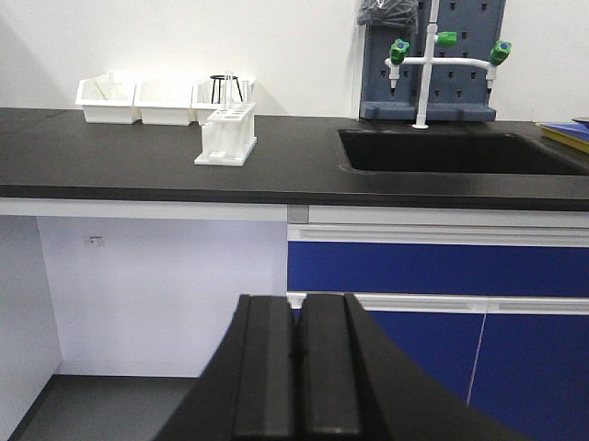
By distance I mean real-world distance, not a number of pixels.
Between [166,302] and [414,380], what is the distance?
1.27 meters

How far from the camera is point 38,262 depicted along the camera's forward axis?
1209 mm

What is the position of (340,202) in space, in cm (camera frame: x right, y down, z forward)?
(7.9, -0.7, 80.2)

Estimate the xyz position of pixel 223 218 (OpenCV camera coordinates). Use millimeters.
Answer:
(-128, 21, 814)

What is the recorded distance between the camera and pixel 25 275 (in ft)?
3.81

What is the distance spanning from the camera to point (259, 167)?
92.7cm

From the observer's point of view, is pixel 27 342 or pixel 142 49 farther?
pixel 142 49

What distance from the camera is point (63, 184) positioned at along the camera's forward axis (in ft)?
2.64

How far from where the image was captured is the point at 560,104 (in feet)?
4.94

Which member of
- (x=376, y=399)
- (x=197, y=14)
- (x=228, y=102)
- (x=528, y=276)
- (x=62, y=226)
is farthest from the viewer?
(x=197, y=14)

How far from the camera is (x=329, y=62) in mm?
1439

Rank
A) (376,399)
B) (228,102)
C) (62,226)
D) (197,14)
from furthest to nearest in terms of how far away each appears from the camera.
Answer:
(197,14)
(62,226)
(228,102)
(376,399)

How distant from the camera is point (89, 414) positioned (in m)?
1.24

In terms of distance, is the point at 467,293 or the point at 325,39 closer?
the point at 467,293

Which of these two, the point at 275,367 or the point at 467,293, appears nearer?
the point at 275,367

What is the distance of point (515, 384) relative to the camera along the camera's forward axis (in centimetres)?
95.6

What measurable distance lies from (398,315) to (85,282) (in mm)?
852

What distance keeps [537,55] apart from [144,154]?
1.24 meters

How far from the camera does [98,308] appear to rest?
1.28m

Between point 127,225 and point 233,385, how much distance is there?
1189 mm

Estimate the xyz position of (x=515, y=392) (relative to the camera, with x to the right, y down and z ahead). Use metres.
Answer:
(0.461, 0.390, 0.964)

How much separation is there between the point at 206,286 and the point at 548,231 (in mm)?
834

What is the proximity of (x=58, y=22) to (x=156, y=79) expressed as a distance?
33.9 cm
